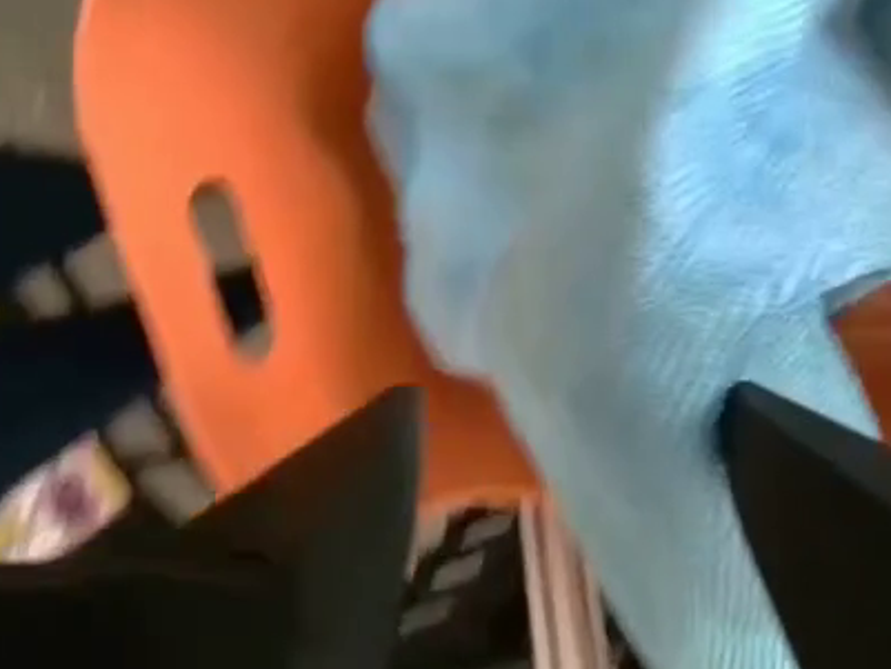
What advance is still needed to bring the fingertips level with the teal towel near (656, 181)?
~0.7 centimetres

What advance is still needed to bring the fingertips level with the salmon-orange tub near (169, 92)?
~10.9 centimetres

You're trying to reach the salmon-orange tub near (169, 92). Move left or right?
left

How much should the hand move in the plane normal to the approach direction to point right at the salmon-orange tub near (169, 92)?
left by 10.5 centimetres; up by 3.8 centimetres

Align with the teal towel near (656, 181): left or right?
right

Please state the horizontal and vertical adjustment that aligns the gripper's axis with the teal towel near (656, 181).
right by 1.0 centimetres; up by 3.4 centimetres

